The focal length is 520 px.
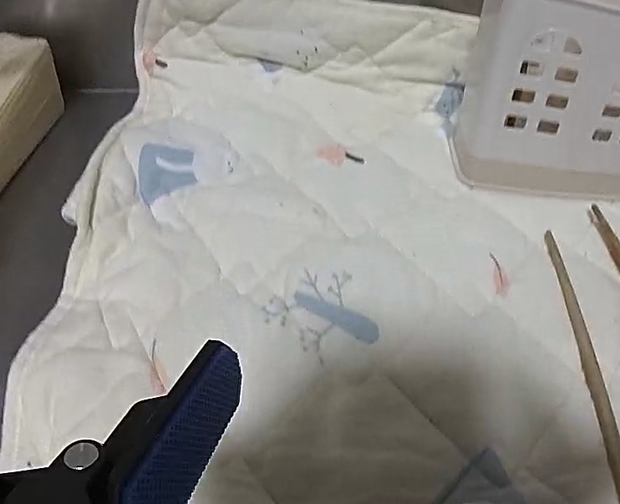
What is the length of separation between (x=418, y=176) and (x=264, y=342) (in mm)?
160

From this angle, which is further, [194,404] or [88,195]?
[88,195]

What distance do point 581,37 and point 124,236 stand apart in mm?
283

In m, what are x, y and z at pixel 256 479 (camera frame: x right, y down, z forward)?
(-0.026, 0.093, 0.198)

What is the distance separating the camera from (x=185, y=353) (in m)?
0.239

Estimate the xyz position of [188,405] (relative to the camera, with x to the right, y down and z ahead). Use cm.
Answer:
(-2.4, 2.9, 9.4)

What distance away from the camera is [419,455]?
0.670 feet

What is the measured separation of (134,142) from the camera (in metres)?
0.325

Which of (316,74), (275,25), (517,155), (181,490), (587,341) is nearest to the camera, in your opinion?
(181,490)

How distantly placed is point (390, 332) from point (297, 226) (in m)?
0.086

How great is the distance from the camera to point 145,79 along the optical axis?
0.382m

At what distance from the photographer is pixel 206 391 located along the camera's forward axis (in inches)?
4.02

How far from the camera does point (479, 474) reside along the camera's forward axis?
0.197 meters

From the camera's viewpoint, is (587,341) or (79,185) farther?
(79,185)

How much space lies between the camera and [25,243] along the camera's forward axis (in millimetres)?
302

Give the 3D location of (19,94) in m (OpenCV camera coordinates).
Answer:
(-0.229, -0.108, 0.335)

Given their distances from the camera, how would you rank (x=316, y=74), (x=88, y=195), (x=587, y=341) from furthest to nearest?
(x=316, y=74) > (x=88, y=195) > (x=587, y=341)

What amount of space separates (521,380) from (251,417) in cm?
12.8

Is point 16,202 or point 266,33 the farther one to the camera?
point 266,33

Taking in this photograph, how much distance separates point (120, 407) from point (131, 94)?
300 mm

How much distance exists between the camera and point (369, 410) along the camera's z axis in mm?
220

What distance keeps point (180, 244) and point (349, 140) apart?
0.145m

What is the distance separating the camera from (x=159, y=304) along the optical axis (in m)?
0.259
